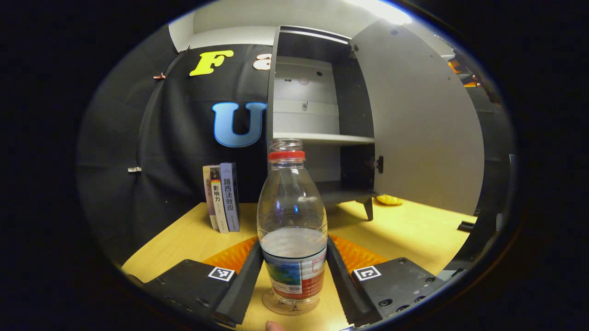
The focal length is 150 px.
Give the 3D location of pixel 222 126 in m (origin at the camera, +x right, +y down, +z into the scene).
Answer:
(-0.403, -0.265, 0.738)

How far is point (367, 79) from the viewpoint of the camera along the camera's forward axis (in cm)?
42.8

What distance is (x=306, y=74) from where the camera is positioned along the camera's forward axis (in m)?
0.669

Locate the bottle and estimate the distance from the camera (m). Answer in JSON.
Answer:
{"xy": [292, 220], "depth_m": 0.093}

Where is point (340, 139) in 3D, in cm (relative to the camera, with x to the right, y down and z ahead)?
(13.9, -9.5, 41.4)

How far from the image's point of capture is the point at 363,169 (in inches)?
20.56

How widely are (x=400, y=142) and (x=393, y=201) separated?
0.443m

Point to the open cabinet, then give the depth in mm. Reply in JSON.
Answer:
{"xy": [322, 115], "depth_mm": 705}

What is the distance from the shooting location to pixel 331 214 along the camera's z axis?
1.934ft

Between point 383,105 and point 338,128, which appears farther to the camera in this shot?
point 338,128

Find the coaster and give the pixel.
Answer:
(290, 307)

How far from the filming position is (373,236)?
36.9cm

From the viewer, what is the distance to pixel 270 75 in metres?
0.350

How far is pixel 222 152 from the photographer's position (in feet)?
2.459

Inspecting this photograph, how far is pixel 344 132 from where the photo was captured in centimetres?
66.5

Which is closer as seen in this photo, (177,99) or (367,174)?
(367,174)

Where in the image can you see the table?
(414, 230)

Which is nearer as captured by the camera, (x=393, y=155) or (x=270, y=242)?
(x=270, y=242)

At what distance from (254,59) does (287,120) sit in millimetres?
722

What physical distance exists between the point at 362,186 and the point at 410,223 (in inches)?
10.79

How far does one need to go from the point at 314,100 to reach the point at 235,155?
0.546 metres
